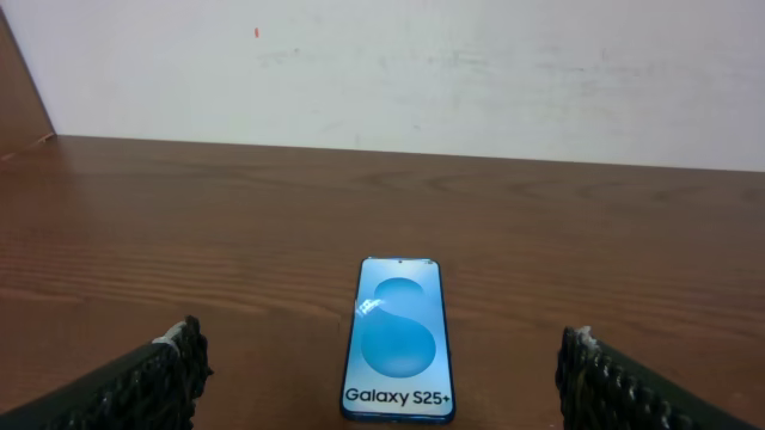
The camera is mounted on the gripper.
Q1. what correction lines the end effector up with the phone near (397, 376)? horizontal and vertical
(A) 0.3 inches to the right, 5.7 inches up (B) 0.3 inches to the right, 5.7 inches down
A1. B

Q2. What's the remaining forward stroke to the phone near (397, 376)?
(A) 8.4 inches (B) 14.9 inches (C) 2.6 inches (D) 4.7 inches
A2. D

